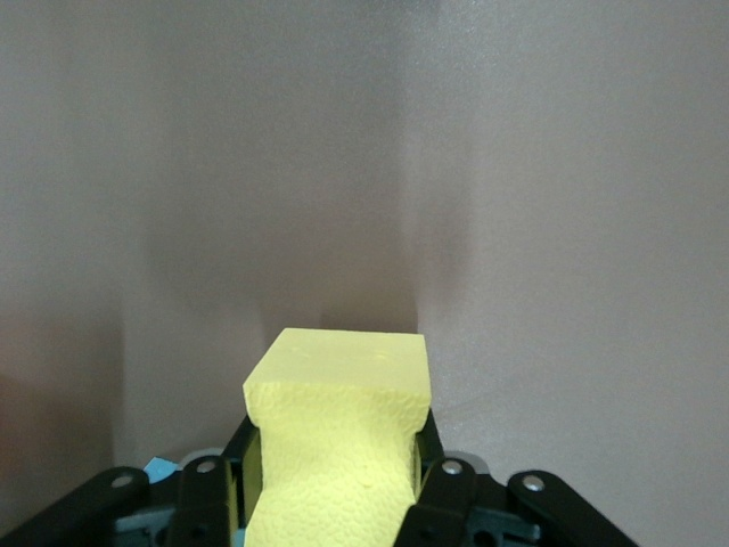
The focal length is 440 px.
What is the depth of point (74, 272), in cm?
20.7
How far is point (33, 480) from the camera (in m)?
0.225
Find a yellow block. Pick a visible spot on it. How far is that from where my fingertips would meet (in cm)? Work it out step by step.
Where the fingertips would meet: at (340, 445), depth ~ 16.4 cm
Yellow block: at (337, 399), depth ~ 13.3 cm
Ahead = object depth - fingertip depth = 13.3 - 16.4 = -3.1 cm
Right of the fingertips ~ 0.1 cm
Down from the fingertips ~ -2.6 cm
Total distance = sqrt(ahead**2 + right**2 + down**2) = sqrt((-3.1)**2 + 0.1**2 + (-2.6)**2) = 4.0 cm
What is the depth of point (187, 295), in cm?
20.6
